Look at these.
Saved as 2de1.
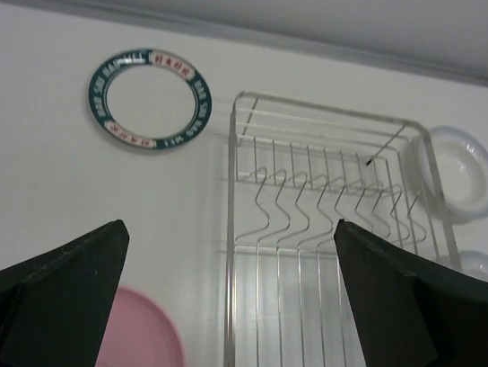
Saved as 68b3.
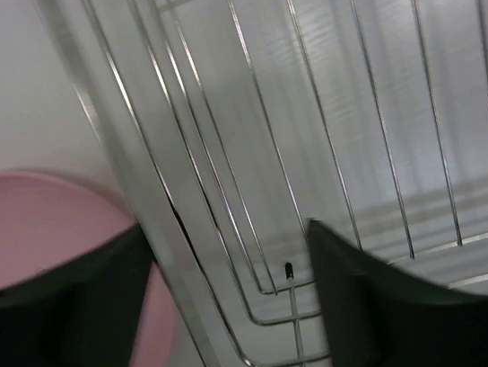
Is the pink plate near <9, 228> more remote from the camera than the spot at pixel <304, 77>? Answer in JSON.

{"value": true}

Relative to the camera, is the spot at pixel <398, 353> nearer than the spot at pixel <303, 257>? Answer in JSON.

{"value": true}

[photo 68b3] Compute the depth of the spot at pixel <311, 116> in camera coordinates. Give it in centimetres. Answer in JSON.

{"value_cm": 21.7}

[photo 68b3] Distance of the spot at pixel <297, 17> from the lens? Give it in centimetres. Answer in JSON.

{"value_cm": 20.1}

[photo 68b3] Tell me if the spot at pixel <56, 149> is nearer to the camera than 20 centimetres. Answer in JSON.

{"value": false}

